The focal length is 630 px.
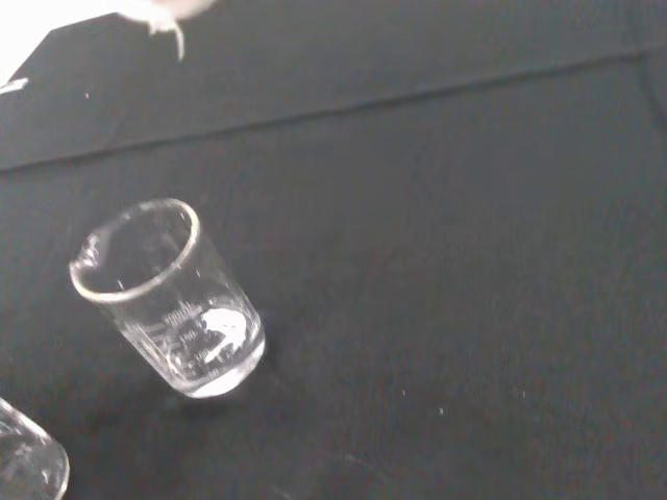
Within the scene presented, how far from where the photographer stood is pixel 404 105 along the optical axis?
500 millimetres

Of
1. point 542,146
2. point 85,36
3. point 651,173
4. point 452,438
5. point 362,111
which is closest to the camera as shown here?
point 452,438

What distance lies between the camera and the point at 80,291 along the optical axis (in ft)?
1.011

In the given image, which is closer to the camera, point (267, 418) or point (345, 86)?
point (267, 418)

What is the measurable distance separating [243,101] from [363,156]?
16.3 cm

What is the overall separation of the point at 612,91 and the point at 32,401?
1.414 ft

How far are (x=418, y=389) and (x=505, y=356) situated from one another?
47 mm

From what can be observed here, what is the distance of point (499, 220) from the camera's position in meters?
0.388

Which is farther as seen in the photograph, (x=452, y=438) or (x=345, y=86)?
(x=345, y=86)

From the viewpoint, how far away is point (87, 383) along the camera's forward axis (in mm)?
396

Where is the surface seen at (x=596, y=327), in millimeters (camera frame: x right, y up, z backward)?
(130, -38, -320)

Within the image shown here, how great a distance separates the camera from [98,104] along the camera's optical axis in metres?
0.660

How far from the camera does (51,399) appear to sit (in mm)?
395

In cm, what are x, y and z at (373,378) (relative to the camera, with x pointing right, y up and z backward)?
(2.0, -6.8, -33.7)

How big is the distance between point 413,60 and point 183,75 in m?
0.245

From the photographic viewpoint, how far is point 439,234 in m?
0.395

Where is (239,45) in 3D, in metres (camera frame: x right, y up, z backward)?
(-0.100, 0.212, -0.659)

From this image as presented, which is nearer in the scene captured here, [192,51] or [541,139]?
[541,139]

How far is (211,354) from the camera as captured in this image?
342 mm

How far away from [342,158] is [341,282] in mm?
125

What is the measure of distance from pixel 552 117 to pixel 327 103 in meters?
0.185

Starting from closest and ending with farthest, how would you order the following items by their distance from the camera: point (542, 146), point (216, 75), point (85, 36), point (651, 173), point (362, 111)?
point (651, 173), point (542, 146), point (362, 111), point (216, 75), point (85, 36)

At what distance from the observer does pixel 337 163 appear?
476mm
